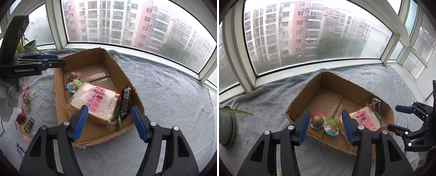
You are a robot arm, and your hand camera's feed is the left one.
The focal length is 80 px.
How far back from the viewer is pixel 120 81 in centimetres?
22.4

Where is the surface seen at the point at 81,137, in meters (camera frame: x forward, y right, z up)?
(0.169, -0.065, -0.119)

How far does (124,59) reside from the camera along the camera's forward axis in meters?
0.326

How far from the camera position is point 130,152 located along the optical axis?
15.3 cm

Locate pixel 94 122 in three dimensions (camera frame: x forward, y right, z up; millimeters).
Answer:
(189, -34, -85)

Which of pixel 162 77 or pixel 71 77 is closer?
pixel 71 77

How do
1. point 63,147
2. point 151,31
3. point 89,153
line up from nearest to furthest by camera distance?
point 63,147 → point 89,153 → point 151,31

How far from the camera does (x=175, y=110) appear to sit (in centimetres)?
20.9

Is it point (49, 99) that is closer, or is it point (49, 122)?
point (49, 122)

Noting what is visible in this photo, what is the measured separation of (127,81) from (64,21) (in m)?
0.395

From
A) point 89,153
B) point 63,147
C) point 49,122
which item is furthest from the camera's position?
point 49,122

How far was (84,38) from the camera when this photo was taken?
0.344 meters

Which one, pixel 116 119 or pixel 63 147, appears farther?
pixel 116 119

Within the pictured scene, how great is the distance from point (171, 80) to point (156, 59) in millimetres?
121

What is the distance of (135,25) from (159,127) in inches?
13.53

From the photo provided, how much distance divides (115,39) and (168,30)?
0.799ft

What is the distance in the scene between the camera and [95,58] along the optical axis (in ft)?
0.946

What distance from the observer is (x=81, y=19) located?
262 millimetres

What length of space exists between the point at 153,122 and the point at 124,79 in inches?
5.63

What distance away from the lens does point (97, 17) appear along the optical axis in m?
0.250

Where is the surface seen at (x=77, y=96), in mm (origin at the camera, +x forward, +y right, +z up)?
(190, -75, -21)

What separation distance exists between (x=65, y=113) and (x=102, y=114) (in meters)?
0.094

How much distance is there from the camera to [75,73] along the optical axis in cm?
24.5
